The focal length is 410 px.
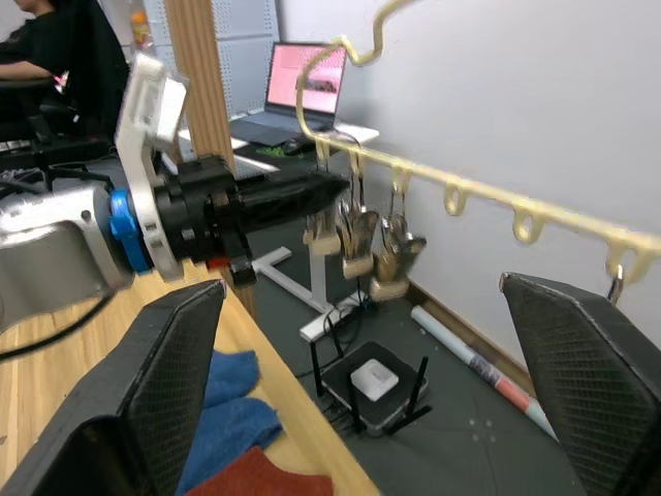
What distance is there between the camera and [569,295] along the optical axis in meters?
0.081

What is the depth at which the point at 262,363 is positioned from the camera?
0.435 metres

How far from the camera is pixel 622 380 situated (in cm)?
6.4

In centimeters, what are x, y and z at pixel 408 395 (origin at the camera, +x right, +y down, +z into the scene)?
(22.7, 43.9, 117.6)

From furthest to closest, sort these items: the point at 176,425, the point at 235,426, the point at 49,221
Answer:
1. the point at 235,426
2. the point at 49,221
3. the point at 176,425

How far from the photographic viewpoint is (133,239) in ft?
0.726

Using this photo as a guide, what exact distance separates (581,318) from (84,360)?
51.3cm

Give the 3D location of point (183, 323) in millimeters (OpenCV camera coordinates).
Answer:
(-29, 15, 78)

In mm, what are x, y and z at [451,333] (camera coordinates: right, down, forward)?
(415, 304, 1386)

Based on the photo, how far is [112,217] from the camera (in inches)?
8.56

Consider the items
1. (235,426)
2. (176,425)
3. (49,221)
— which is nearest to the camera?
(176,425)

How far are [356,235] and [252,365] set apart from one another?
0.203m

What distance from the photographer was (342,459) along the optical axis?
351 mm

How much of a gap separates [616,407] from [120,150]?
0.227 metres

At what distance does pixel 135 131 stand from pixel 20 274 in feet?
0.307

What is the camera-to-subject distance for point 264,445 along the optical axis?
0.351 metres

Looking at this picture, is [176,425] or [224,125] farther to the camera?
[224,125]

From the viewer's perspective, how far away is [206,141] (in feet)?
1.466

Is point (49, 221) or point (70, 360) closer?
point (49, 221)

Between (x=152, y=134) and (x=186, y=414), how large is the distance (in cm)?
17.5

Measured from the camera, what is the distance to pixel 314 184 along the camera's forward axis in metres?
0.251

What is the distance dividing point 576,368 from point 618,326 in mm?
11

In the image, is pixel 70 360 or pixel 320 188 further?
pixel 70 360
